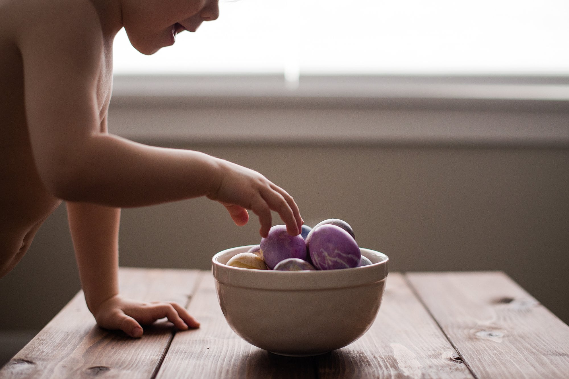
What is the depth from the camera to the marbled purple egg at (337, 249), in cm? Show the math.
Opposite edges: (308, 250), (360, 250)
Real size across the view ≈ 5.7 cm
Size in the image = 360 - 308 = 52 px
Focal length ≈ 520 px
Distance from the camera = focal length * real size / size in the image = 520 * 5.7 / 52 = 57.0 cm
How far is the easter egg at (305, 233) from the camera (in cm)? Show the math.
Opposite edges: (310, 227), (303, 239)
Real size across the view ≈ 1.8 cm
Size in the image = sqrt((310 - 303)^2 + (239 - 227)^2) = 14 px
Distance from the camera = focal length * real size / size in the image = 520 * 1.8 / 14 = 66.9 cm
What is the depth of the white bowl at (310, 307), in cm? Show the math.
Opposite edges: (211, 268), (388, 272)
Real size across the view ≈ 19.0 cm
Size in the image = sqrt((388 - 211)^2 + (272 - 268)^2) = 177 px
Distance from the camera = focal length * real size / size in the image = 520 * 19.0 / 177 = 55.8 cm
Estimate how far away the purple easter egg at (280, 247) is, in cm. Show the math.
Opposite edges: (262, 254), (305, 242)
Real size across the view ≈ 5.2 cm
Size in the image = sqrt((305 - 262)^2 + (254 - 242)^2) = 45 px
Distance from the camera = focal length * real size / size in the image = 520 * 5.2 / 45 = 60.1 cm
